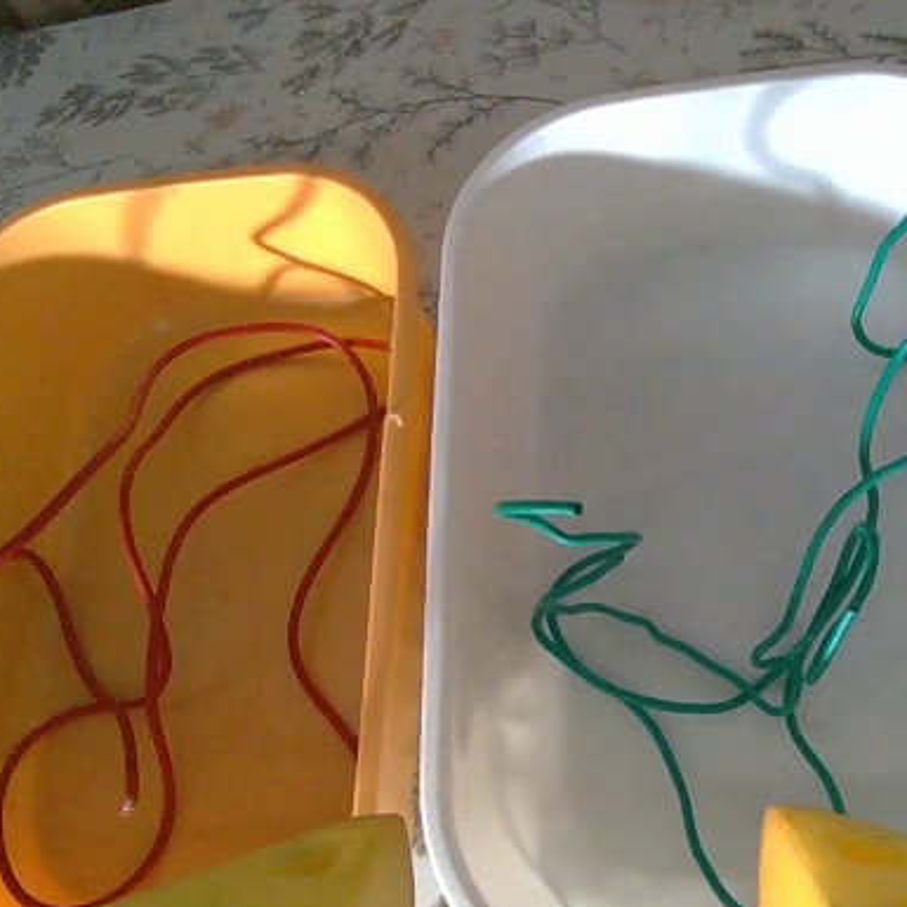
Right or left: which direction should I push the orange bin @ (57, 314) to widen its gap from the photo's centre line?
Left
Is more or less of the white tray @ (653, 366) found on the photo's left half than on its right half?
Less
